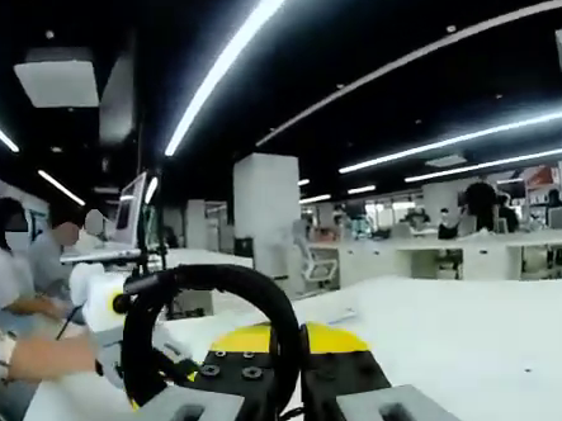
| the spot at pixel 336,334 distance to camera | 10 cm. |
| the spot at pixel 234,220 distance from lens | 537 cm. |
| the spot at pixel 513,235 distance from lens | 206 cm. |
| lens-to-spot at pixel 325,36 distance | 215 cm. |
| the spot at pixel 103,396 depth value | 25 cm. |
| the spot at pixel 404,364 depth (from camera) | 34 cm. |
